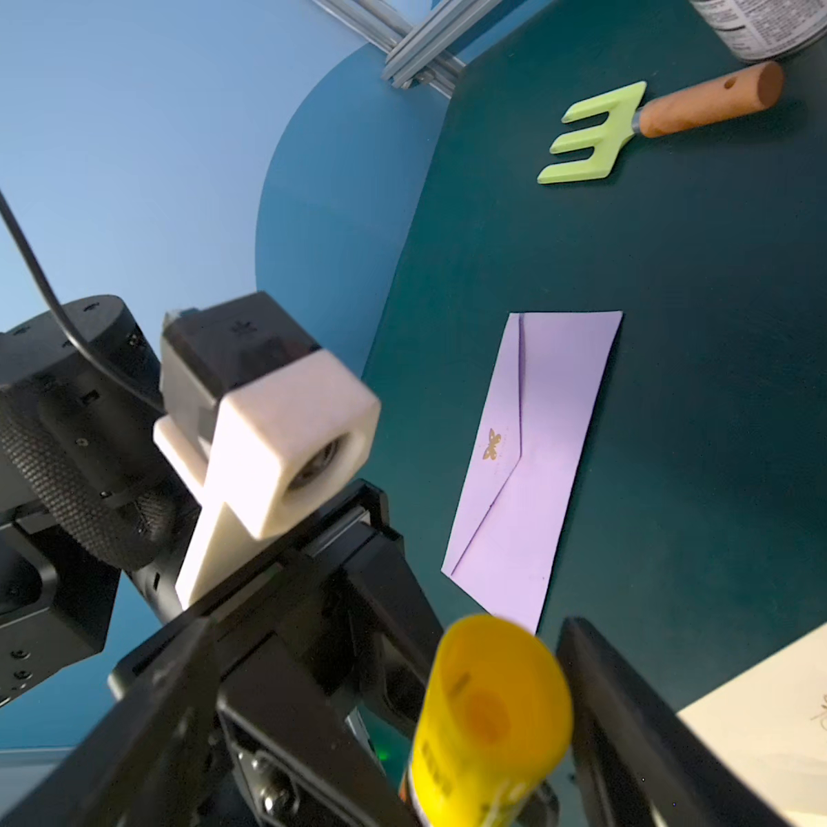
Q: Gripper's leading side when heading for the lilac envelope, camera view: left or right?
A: Right
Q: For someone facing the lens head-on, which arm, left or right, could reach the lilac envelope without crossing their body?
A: Left
